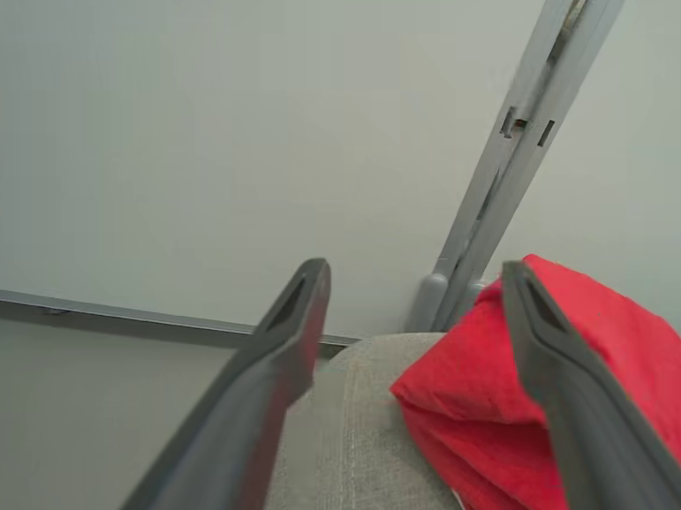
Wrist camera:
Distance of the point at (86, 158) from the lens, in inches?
21.2
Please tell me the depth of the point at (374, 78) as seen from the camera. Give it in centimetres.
48.2
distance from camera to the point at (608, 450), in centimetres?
5.8
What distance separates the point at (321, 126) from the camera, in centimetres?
51.4
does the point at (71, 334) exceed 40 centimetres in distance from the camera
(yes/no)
Yes.
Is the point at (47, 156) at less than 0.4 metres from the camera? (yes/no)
No.
